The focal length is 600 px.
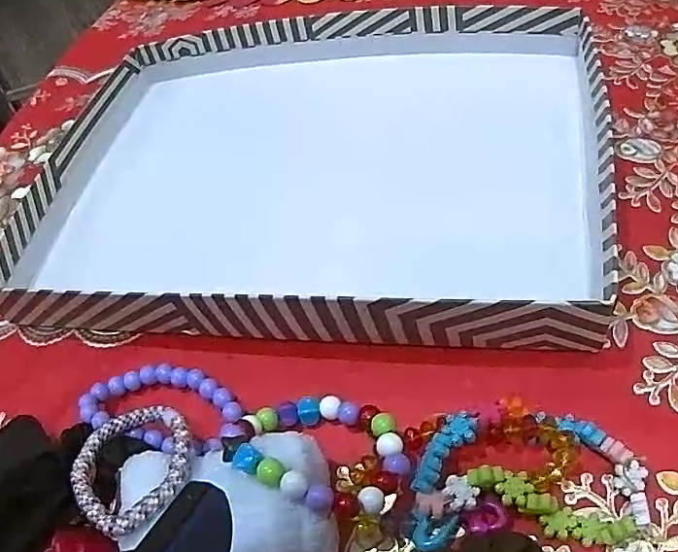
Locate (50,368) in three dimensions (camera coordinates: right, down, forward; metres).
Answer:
(-0.161, 0.046, 0.299)

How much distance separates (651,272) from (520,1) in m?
0.275

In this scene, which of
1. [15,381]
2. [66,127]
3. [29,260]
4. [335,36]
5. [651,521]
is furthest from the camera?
[66,127]

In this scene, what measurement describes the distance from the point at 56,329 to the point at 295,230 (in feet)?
0.487

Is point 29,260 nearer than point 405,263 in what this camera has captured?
No

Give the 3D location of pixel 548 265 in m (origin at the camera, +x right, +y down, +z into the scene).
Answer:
(0.093, -0.005, 0.256)

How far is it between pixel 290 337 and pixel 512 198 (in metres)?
0.126

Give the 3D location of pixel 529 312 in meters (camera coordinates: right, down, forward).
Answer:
(0.069, 0.013, 0.209)

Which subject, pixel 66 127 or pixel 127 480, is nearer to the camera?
pixel 127 480

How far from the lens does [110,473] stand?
0.728 ft

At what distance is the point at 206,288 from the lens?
11.69 inches

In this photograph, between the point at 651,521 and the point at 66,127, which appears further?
the point at 66,127

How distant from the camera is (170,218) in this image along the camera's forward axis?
1.113ft

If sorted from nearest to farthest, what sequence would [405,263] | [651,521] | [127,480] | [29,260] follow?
[651,521] → [127,480] → [405,263] → [29,260]

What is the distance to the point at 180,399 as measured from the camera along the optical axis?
26.3cm

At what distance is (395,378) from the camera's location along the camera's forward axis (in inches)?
9.58

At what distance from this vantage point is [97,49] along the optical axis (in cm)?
53.8

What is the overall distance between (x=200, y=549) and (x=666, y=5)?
47.3 cm

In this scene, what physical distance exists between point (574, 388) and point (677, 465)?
5.2 centimetres

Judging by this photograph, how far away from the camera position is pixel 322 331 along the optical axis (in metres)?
0.252

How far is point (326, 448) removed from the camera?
0.761 ft

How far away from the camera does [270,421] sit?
0.232 m

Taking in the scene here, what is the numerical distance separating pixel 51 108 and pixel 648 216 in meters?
0.484
